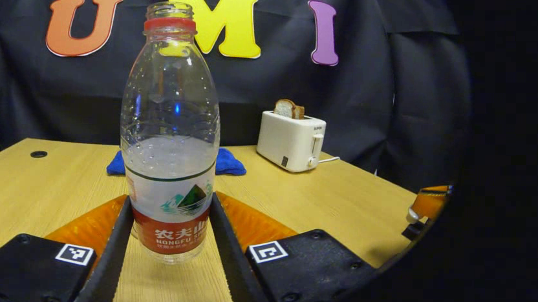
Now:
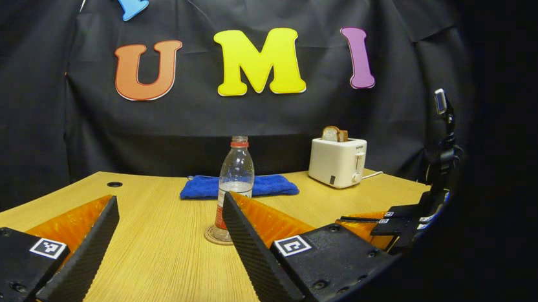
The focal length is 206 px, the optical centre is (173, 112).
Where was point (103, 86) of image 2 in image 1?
[33, 41]
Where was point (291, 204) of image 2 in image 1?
[237, 187]
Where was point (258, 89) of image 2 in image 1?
[205, 49]
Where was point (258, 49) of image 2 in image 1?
[211, 7]
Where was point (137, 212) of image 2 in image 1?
[59, 188]
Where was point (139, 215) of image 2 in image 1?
[60, 191]
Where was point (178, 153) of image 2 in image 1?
[109, 119]
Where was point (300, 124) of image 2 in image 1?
[249, 92]
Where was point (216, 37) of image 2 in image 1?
out of view
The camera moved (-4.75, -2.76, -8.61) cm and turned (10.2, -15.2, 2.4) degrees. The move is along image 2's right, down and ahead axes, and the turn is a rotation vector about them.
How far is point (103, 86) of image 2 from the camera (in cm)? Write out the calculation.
Same point in image 1: (33, 41)
Lens distortion: too large to triangulate
Estimated depth ≈ 82.7 cm
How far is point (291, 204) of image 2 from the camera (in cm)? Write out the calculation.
Same point in image 1: (237, 187)
Lens distortion: too large to triangulate
Estimated depth ≈ 39.7 cm
